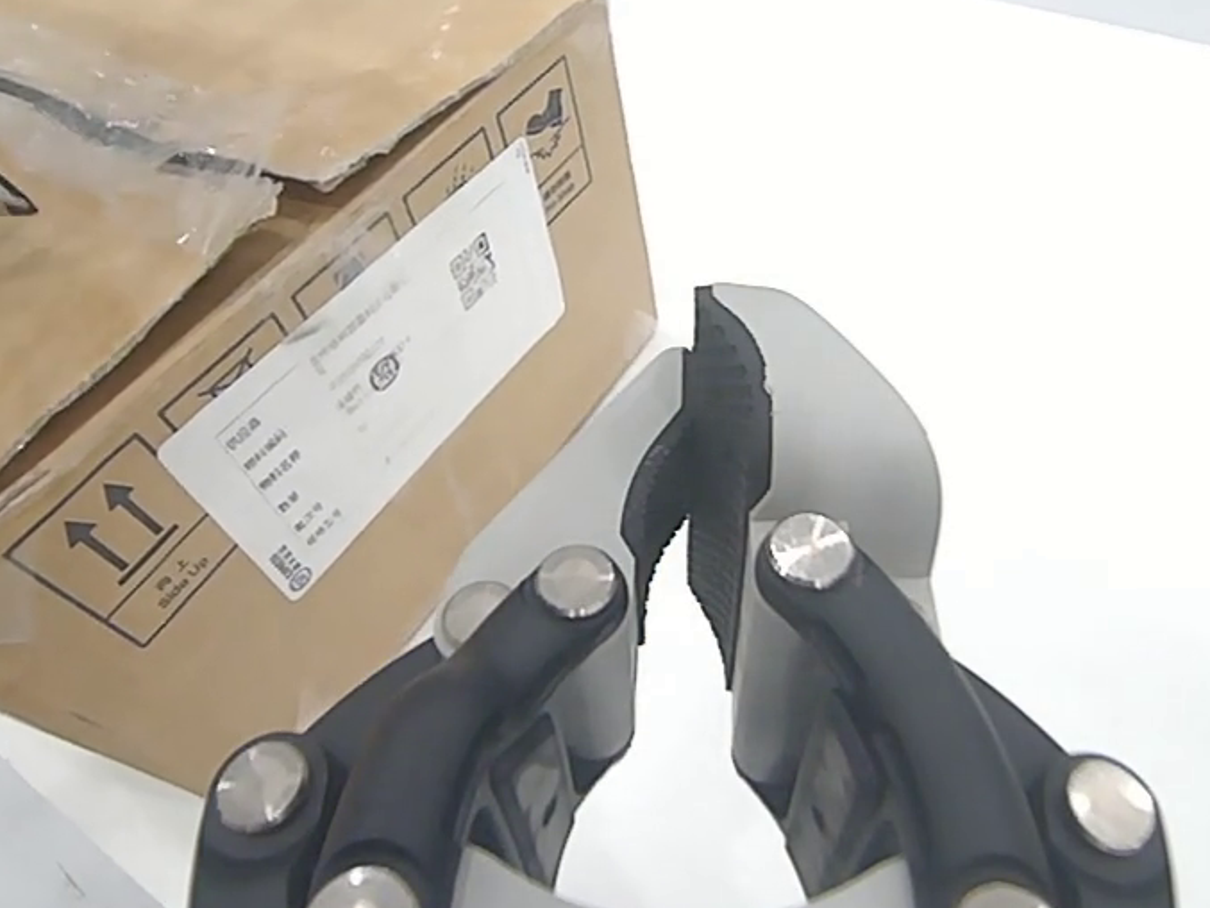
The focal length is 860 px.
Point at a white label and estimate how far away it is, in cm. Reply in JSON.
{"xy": [302, 449], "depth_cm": 22.3}
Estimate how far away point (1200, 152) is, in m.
0.436
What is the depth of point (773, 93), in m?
0.490
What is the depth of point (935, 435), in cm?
34.6
